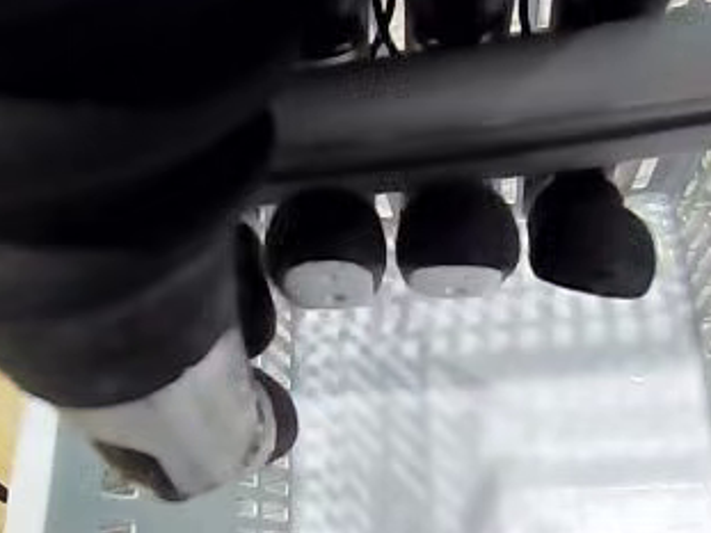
Which has more distance from the camera: the surface at (323,78) or the surface at (30,3)? Tell me briefly.
Answer:
The surface at (323,78), I'd say.
Guess how far the surface at (92,488) is from the lens. Tell me briefly.
Answer:
Somewhere near 0.217 m.
What's the range from the camera to the surface at (236,339)? Tell me briefly.
Answer:
Maybe 0.077 m.
How much distance separates the camera from the surface at (584,312)? Answer in a sentence.
Answer:
The camera is 0.360 m from the surface at (584,312).
Camera-to-surface at (520,463) range? Answer in a sentence.
Answer:
It's roughly 0.339 m from the lens.
